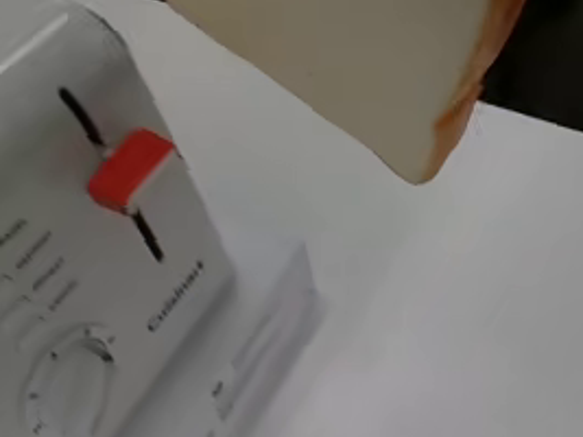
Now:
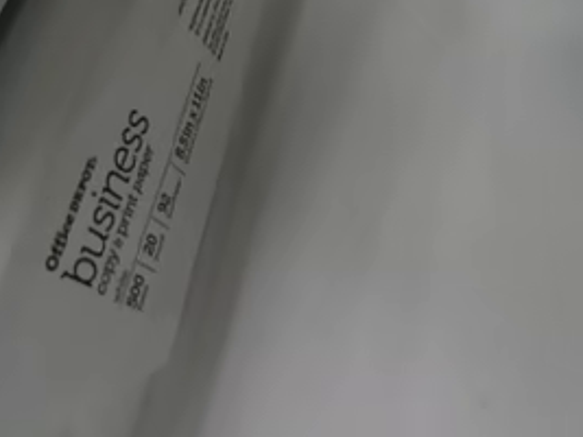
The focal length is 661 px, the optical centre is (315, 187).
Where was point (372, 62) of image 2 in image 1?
[294, 415]
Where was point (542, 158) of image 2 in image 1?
out of view
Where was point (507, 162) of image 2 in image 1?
out of view
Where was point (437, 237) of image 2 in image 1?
out of view
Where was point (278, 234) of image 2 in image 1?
out of view
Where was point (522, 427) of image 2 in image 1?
out of view
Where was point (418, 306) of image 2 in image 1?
out of view
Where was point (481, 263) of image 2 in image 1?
out of view
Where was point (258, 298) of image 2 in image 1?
out of view
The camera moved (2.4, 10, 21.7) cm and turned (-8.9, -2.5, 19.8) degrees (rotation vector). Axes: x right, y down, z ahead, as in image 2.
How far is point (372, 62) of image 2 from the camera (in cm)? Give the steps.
Same point in image 1: (294, 415)
Lens distortion: small
Without the rotation = (294, 415) rotated by (8.9, 2.5, -19.8) degrees = (381, 296)
Parallax in y = 296 - 62 = 234 px
Pixels from centre = 296 - 187 = 109 px
Depth = (focal length * move down - pixels from centre * move ahead) / parallax = (661 * 10 - 109 * 21.7) / 234 = (6610 - 2365.3) / 234 = 4244.7 / 234 = 18.1 cm
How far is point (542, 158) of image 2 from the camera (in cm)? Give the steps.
Same point in image 1: out of view, so can't triangulate
Depth by eye: about 15.4 cm
